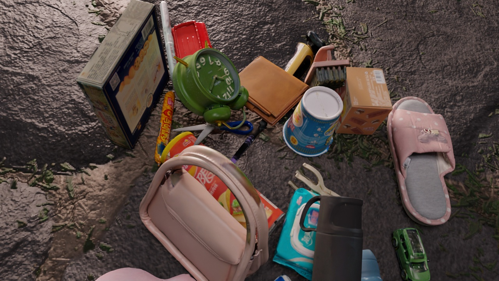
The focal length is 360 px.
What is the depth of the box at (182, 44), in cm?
70.5
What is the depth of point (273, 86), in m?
0.673
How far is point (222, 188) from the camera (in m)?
0.548
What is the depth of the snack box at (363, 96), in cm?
68.9
